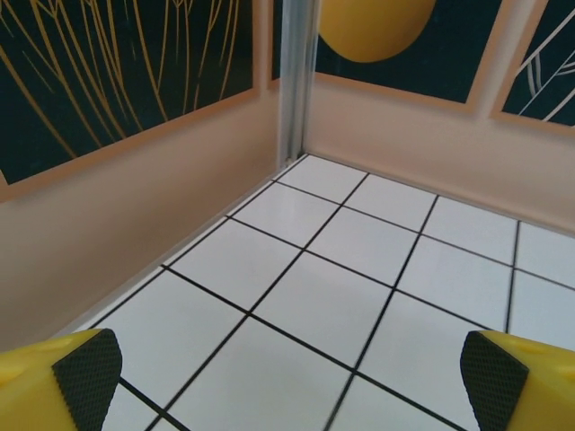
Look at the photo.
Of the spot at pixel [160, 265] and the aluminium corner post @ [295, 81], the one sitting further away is the aluminium corner post @ [295, 81].
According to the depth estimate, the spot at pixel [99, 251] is 0.328 meters from the camera.
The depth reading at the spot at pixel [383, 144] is 0.525 meters.
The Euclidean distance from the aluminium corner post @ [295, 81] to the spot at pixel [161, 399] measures 0.439 meters.
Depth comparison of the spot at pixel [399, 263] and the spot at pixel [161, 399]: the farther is the spot at pixel [399, 263].
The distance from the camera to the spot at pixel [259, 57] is 0.460 meters.
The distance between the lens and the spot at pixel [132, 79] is 0.315 meters.
